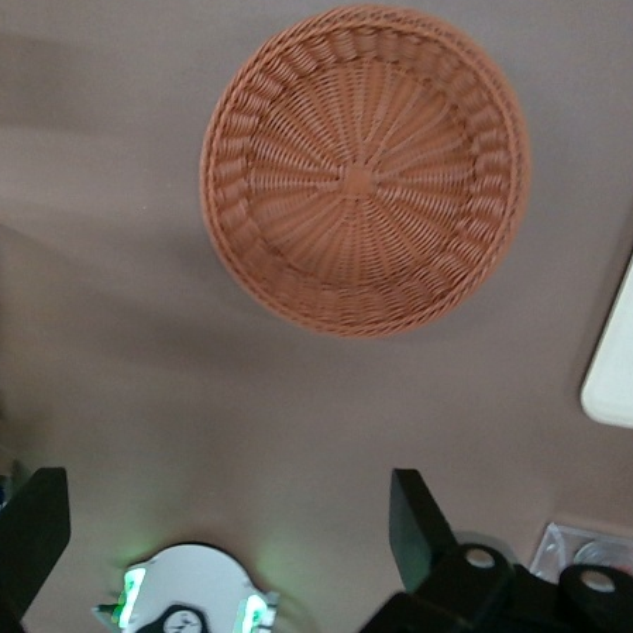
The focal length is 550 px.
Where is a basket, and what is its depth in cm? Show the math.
Pixel: (365, 157)
Edge pixels: (247, 289), (483, 53)
Size in pixels = sqrt((483 - 247)**2 + (289 - 53)**2) = 334 px
True size ~ 28.9 cm
Depth = focal length * true size / size in pixels = 550 * 28.9 / 334 = 47.6 cm
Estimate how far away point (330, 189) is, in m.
0.54
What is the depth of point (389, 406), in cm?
61.5
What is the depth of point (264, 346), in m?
0.61
